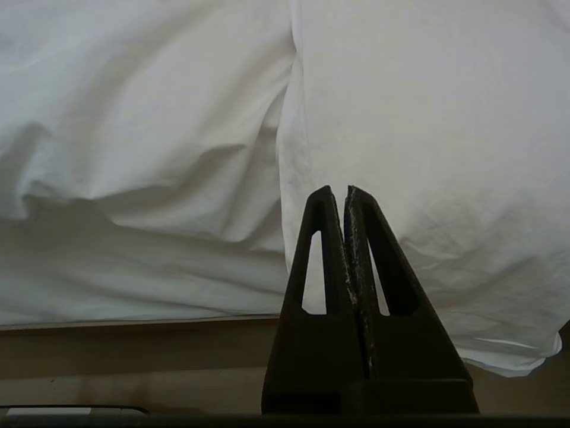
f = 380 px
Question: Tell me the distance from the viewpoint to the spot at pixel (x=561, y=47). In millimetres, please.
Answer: 241 millimetres.

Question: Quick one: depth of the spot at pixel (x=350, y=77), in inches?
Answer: Estimated at 9.6 inches.

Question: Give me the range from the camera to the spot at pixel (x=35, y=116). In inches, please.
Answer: It's about 10.1 inches away.

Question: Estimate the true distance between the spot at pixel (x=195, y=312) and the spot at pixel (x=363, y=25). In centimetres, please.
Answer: Somewhere around 34.4 centimetres.

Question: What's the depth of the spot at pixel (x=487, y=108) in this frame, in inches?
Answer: It's roughly 9.0 inches from the lens.

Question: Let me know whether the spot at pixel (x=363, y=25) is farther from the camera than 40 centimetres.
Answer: No

